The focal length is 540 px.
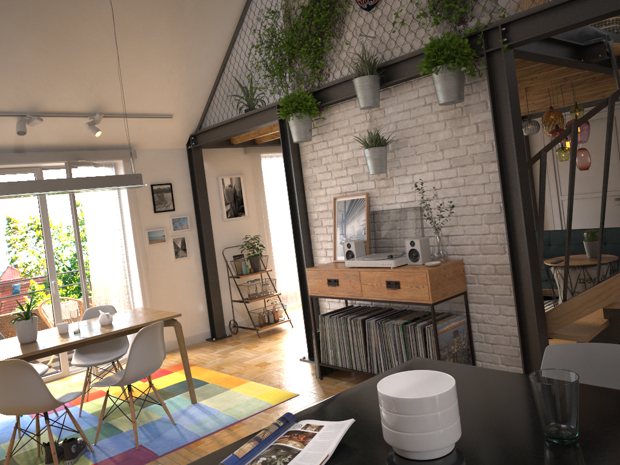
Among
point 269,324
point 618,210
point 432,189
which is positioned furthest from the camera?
point 618,210

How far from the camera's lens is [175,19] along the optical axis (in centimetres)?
519

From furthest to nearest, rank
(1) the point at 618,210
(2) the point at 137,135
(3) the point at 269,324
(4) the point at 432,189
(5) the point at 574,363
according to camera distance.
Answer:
(1) the point at 618,210 → (3) the point at 269,324 → (2) the point at 137,135 → (4) the point at 432,189 → (5) the point at 574,363

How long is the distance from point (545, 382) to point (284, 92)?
395cm

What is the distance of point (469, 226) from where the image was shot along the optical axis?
3874mm

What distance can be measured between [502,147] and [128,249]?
4196 millimetres

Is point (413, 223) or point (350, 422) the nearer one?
point (350, 422)

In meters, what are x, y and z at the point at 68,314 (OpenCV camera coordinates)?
(-2.81, 1.22, 6.23)

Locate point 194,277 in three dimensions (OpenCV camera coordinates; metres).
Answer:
(-1.41, 0.82, 6.55)

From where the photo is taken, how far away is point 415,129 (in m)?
4.14

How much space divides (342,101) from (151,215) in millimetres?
2837

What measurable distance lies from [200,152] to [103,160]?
3.79ft

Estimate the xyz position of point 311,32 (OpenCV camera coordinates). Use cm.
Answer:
(1, -161, 487)

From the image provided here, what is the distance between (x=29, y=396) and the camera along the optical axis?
3237 millimetres

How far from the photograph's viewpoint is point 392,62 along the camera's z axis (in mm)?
4111

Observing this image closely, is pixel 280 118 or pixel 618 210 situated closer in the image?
pixel 280 118

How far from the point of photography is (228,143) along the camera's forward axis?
22.6 ft

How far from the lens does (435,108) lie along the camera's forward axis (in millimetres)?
3979

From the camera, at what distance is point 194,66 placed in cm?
574

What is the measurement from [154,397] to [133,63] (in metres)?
3.16

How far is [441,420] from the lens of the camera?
1.17 m

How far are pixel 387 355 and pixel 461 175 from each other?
1440 millimetres

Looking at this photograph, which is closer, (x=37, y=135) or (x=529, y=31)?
(x=529, y=31)
